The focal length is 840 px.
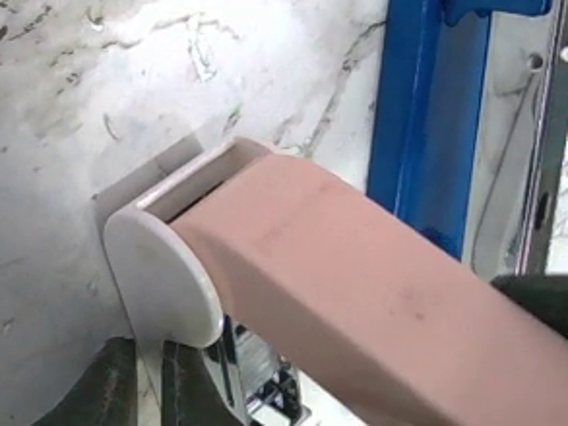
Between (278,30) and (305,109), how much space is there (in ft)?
0.062

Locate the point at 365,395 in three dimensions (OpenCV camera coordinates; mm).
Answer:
(11, 25, 114)

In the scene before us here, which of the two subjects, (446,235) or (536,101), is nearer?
(536,101)

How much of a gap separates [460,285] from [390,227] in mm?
13

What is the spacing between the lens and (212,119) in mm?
151

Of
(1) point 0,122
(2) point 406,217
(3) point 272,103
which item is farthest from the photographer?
(2) point 406,217

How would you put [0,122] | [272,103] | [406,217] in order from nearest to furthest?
1. [0,122]
2. [272,103]
3. [406,217]

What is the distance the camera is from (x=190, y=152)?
14.9 cm

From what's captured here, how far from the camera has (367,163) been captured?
0.630ft

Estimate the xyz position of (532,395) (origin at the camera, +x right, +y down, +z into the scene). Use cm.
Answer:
(3.1, 2.3, 10.9)

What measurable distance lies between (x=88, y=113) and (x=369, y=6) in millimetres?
71

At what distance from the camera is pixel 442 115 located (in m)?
0.188

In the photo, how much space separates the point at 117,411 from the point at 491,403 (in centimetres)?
4.7

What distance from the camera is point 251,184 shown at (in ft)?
0.416

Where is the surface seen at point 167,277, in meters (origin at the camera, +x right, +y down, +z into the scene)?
(-0.018, 0.010, 0.130)

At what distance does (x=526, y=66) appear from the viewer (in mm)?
175

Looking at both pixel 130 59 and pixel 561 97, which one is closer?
pixel 130 59

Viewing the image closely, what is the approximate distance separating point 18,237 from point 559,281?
78 mm

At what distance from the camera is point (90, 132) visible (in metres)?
0.131

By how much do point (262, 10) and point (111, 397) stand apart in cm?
7.7

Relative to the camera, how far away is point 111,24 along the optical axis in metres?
0.128

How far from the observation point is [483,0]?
174 millimetres

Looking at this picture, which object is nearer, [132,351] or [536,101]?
[132,351]
